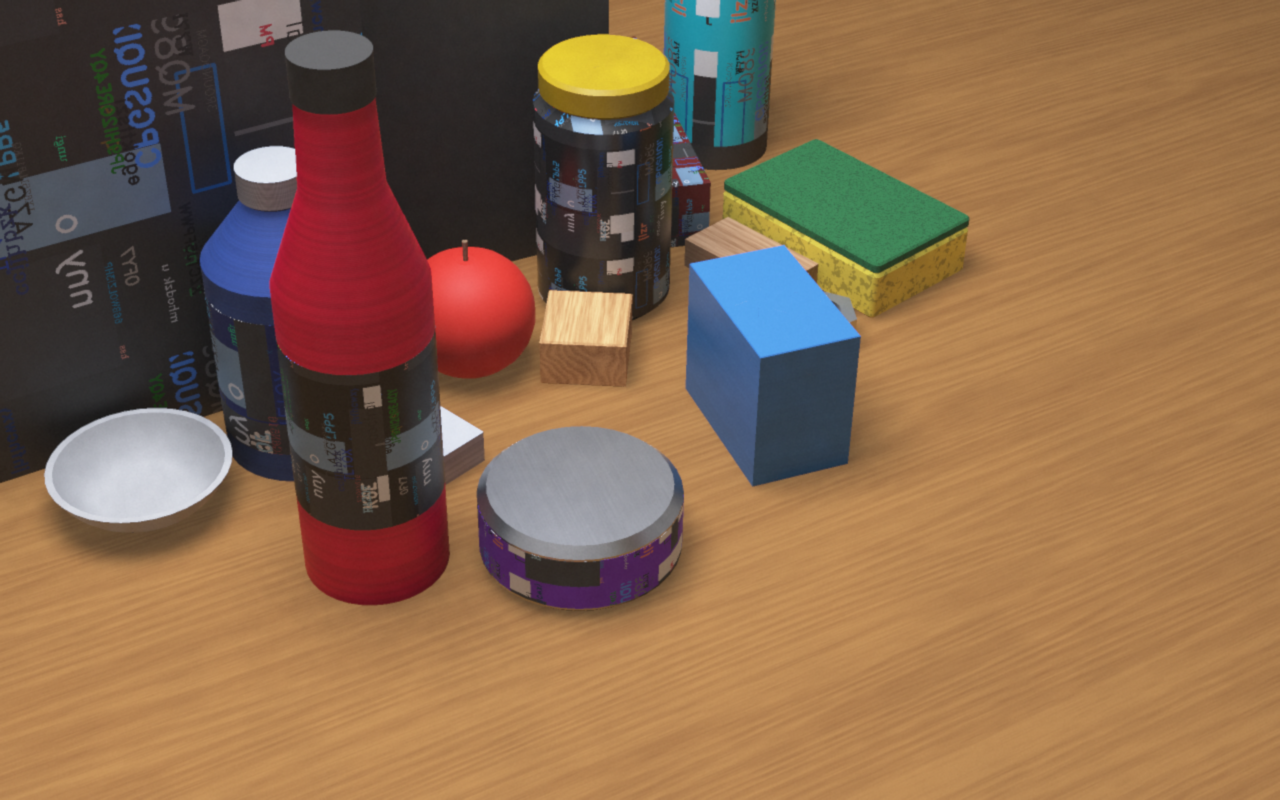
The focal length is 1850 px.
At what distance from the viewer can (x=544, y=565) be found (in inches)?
28.70

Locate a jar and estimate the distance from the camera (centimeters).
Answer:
[604,169], 85.1 centimeters

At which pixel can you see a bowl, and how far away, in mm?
[139,469], 809 mm

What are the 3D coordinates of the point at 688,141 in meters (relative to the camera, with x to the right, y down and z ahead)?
(0.026, -0.137, 0.983)

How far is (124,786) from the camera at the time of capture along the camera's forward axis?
26.36 inches

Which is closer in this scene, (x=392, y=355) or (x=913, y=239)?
(x=392, y=355)

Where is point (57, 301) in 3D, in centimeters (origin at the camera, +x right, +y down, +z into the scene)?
(-24.4, -4.1, 77.4)

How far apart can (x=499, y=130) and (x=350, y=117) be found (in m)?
0.277

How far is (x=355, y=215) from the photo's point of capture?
0.655 metres

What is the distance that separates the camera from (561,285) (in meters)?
0.897

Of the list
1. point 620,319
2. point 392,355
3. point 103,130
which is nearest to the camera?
point 392,355

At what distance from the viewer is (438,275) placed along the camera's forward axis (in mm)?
843

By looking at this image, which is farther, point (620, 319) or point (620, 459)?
point (620, 319)

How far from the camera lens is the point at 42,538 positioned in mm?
778

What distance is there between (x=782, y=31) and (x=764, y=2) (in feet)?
0.644

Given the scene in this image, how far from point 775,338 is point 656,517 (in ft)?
0.320

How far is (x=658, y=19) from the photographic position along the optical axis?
119.0 centimetres

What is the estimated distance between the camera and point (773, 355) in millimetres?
771

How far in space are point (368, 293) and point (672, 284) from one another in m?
0.300
